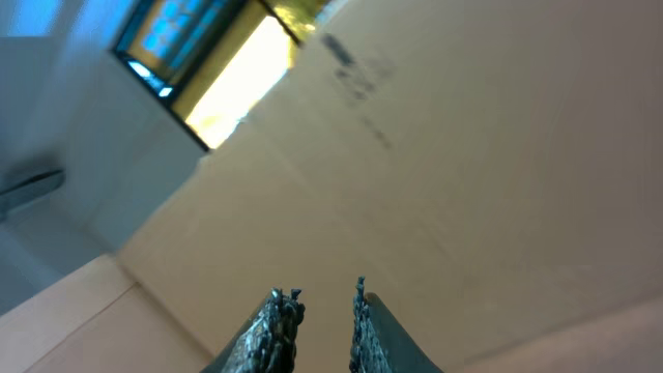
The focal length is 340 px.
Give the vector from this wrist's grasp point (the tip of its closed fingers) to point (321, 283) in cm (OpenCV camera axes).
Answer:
(-1.6, 20.3, 72.2)

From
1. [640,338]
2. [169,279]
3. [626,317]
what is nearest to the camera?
[640,338]

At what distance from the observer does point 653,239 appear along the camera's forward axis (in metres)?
0.56

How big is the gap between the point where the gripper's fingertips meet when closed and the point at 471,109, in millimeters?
552

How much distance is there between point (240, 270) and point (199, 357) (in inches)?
18.35

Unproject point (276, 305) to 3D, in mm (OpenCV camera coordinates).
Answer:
(-13, 29, 82)

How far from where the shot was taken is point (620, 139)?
51.8 cm

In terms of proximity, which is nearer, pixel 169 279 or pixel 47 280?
pixel 169 279

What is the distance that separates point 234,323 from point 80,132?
2.99 m

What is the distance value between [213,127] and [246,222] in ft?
7.30

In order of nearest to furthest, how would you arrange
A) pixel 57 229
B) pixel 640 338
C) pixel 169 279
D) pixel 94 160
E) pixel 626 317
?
1. pixel 640 338
2. pixel 626 317
3. pixel 169 279
4. pixel 94 160
5. pixel 57 229

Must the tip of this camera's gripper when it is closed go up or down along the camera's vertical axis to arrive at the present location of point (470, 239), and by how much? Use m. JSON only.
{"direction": "down", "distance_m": 0.073}

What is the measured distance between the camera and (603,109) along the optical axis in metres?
0.51

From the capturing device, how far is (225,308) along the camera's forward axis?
95.5cm

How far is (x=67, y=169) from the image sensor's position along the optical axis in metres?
3.25

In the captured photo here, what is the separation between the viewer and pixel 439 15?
51.8 centimetres

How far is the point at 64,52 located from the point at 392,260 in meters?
2.76

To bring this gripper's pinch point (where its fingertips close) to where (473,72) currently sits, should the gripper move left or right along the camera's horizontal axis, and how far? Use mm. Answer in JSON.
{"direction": "right", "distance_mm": 235}

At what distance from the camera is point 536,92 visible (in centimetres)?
52.5

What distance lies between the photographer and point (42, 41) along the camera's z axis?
2287 millimetres

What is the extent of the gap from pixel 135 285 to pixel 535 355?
1138mm

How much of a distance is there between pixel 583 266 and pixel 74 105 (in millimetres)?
3543

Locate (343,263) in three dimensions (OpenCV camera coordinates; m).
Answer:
(0.035, 0.181, 0.775)

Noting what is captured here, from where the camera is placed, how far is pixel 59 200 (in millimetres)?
3462

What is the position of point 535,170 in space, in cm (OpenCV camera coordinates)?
(35.5, -2.5, 57.4)

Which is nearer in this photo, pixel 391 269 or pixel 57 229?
pixel 391 269

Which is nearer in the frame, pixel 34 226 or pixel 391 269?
pixel 391 269
